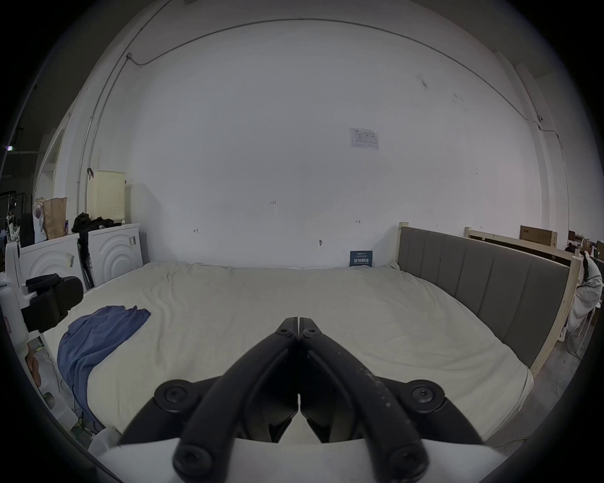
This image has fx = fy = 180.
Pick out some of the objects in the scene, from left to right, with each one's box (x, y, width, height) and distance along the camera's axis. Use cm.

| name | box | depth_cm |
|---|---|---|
| dark blue sign | [349, 251, 23, 16] | 127.8 |
| white paper notice | [350, 128, 28, 21] | 113.6 |

